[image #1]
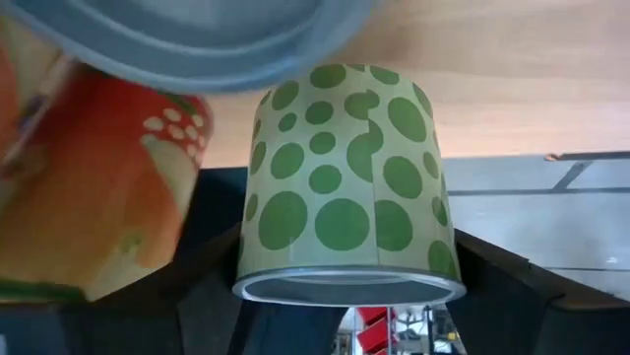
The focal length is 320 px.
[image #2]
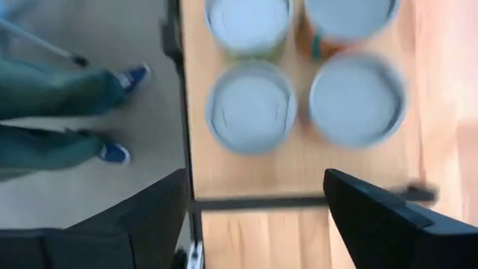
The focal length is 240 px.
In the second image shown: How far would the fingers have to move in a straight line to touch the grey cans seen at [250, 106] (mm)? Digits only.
78
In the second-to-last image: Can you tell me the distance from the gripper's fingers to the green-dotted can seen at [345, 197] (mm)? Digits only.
40
